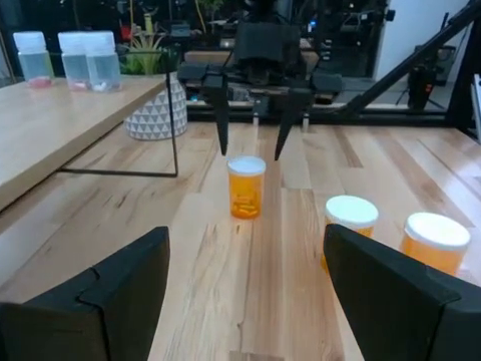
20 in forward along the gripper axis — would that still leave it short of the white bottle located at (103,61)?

no

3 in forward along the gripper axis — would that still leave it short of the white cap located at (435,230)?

yes

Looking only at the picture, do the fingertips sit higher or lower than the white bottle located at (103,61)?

The fingertips are lower in the picture.

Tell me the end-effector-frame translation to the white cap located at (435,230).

In the tool frame, the offset from the fingertips to the white cap located at (435,230) is 7 in to the right, 3 in down and 5 in forward.

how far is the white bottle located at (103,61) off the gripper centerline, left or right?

Taken left-right from the claw, the white bottle located at (103,61) is located 5 in to the left.

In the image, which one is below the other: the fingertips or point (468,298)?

Point (468,298) appears below the fingertips in the image.

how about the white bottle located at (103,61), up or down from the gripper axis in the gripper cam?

Seen from the hand camera, aiming at the white bottle located at (103,61) calls for a shift up.

